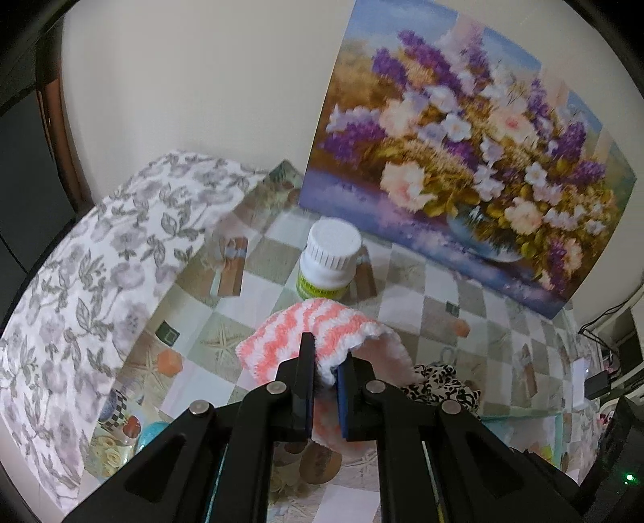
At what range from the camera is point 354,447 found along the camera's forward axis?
0.096 metres

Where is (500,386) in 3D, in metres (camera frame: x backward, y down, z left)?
(-0.264, 0.160, -0.262)

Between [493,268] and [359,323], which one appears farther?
[493,268]

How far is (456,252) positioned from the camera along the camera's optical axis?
36.4cm

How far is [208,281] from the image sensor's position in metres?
0.282

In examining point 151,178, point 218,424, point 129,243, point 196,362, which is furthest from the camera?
point 151,178

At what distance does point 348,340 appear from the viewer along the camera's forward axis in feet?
0.339

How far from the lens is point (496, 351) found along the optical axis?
297mm

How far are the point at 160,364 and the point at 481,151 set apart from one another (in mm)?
484

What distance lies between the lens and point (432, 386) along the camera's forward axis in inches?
6.29

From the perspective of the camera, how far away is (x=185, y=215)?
351 millimetres

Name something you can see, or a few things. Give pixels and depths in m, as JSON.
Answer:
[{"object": "pink-and-white striped fluffy cloth", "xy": [318, 334], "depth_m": 0.114}, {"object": "white pill bottle", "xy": [330, 260], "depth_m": 0.221}]

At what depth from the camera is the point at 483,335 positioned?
31.1 cm

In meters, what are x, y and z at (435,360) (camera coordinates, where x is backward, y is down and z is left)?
(-0.279, 0.108, -0.147)

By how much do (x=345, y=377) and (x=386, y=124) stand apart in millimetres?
327

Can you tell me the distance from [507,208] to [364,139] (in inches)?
9.60

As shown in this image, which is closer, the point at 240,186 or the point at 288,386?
the point at 288,386

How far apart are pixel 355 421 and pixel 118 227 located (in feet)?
1.479
